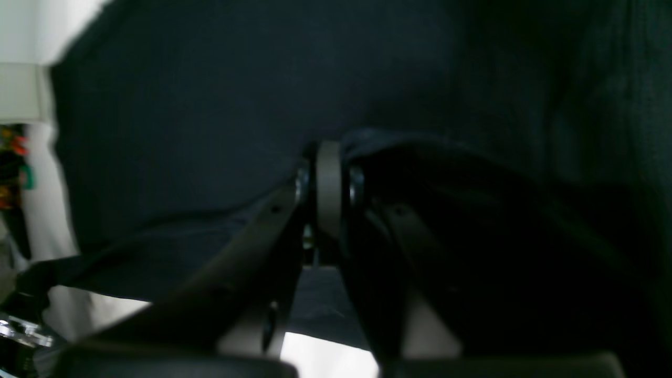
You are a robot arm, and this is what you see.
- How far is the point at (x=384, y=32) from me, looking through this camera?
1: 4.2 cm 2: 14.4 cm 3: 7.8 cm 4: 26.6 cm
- 2
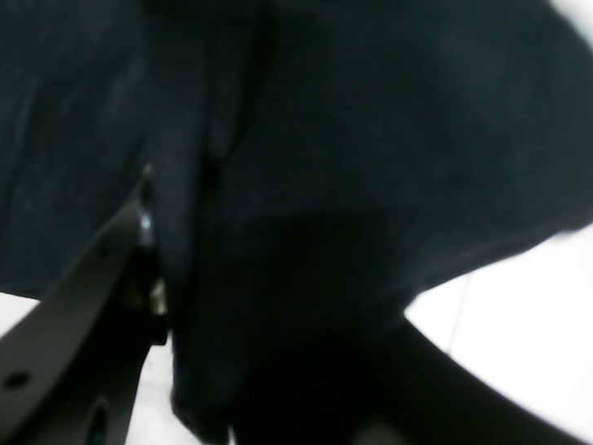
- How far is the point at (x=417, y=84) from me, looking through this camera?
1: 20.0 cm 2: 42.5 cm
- 1
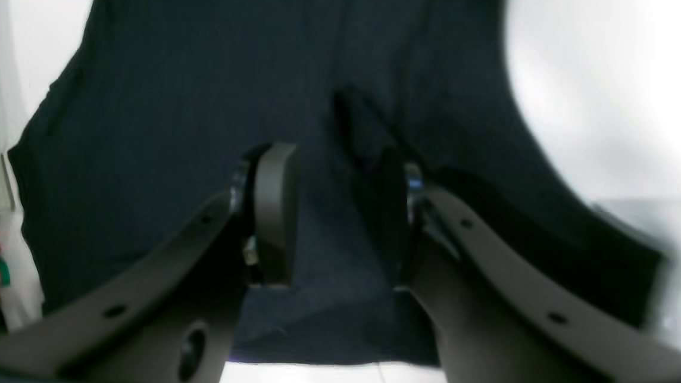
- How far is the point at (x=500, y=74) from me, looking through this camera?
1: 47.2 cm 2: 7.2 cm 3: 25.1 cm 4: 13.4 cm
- 4
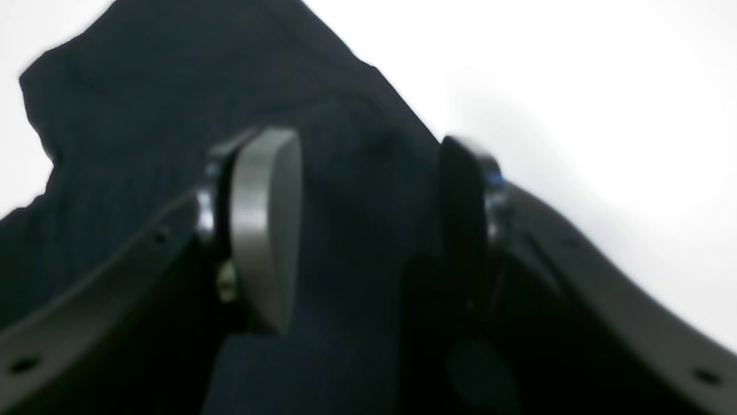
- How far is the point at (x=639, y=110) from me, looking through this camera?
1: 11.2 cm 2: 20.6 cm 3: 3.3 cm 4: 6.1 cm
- 2
